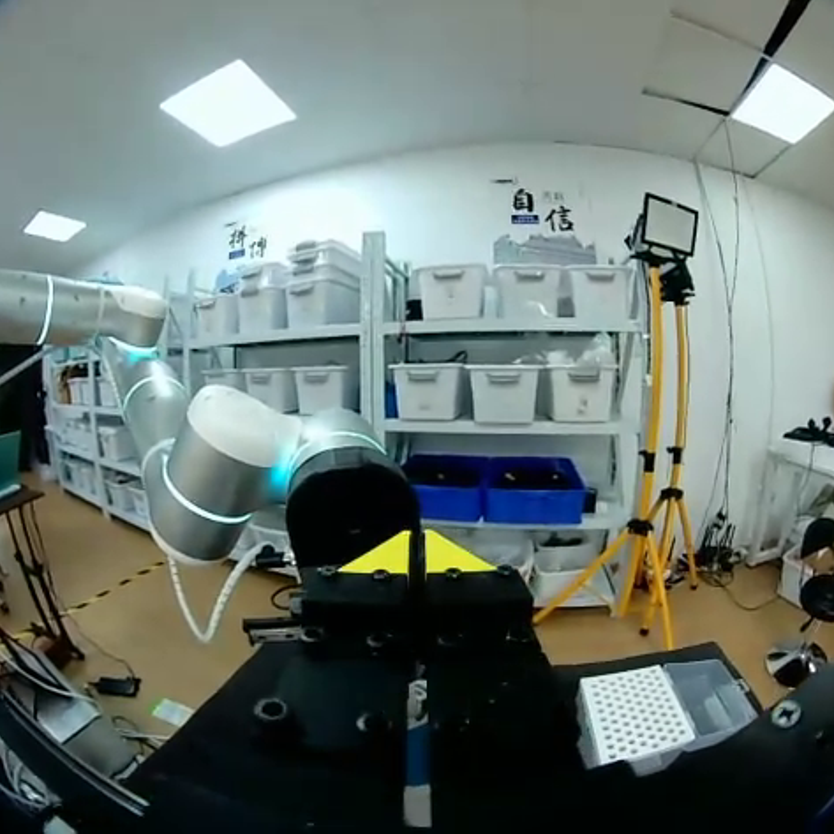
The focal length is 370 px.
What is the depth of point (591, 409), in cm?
136.4
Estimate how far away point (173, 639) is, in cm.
115.2
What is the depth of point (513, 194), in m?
1.91
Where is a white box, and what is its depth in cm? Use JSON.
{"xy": [505, 388], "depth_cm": 139.9}
